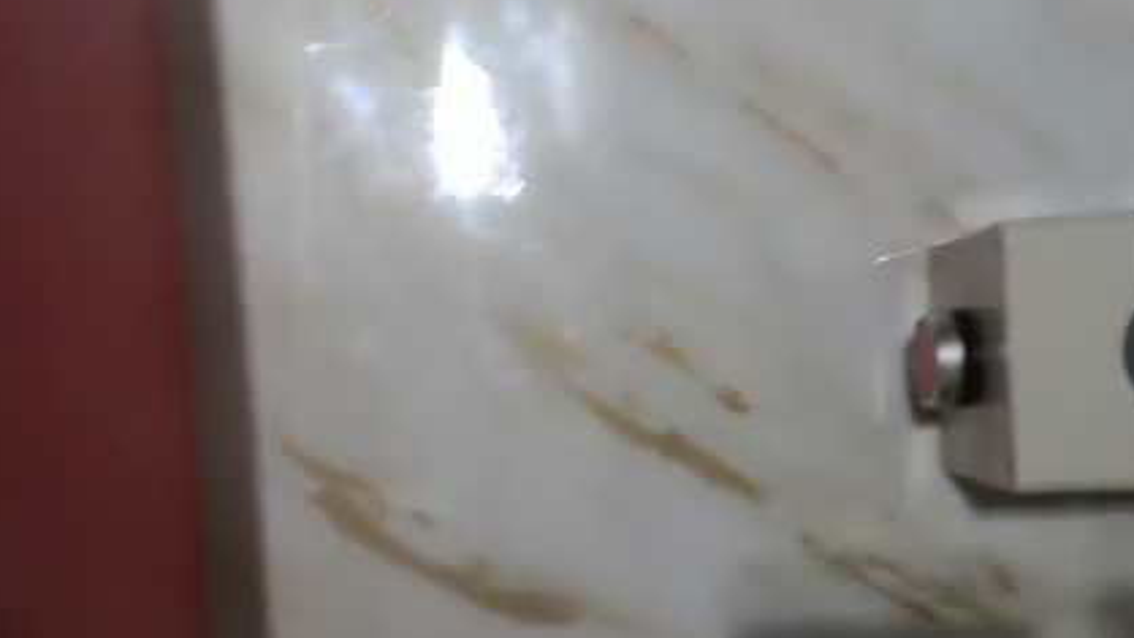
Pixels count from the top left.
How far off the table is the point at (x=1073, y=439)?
about 3 in
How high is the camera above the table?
about 16 in
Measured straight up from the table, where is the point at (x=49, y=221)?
about 4 in
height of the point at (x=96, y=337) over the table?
about 3 in
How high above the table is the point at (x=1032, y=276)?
about 3 in
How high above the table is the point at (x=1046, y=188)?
about 0 in
